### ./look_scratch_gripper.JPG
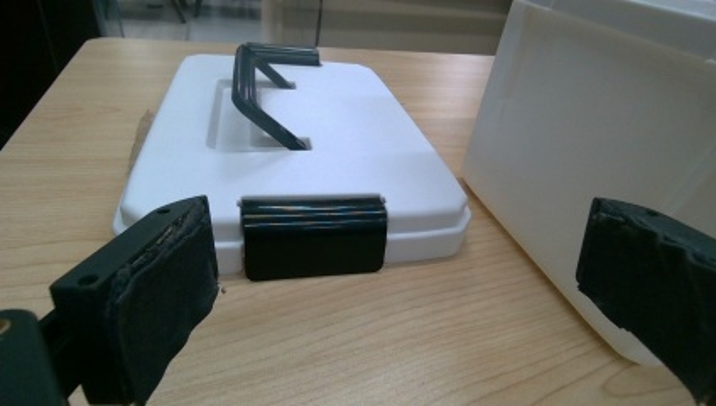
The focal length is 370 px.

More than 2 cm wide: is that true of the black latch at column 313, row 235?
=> Yes.
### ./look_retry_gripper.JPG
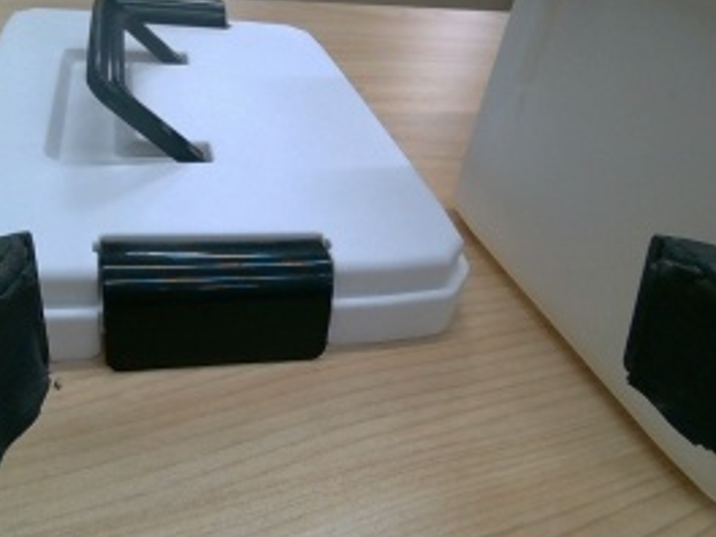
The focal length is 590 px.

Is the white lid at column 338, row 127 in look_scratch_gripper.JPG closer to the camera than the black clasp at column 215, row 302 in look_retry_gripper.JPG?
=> No.
